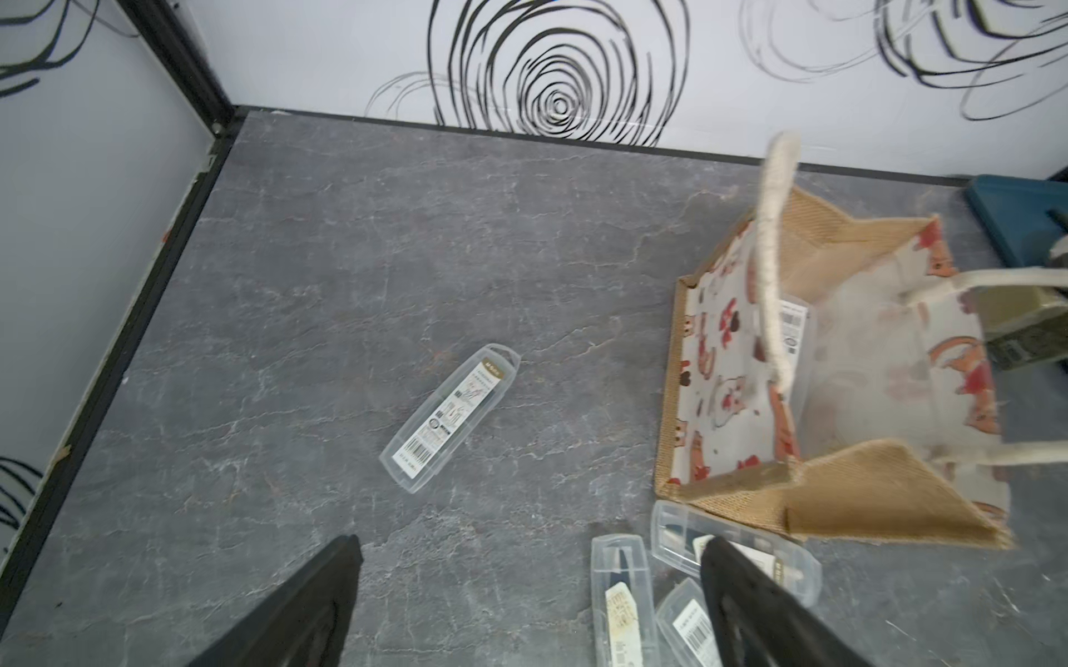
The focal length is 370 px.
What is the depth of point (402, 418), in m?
0.328
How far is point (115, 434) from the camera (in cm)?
30.0
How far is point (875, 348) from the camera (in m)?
0.303
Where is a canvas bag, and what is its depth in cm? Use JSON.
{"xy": [843, 476], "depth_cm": 24.7}
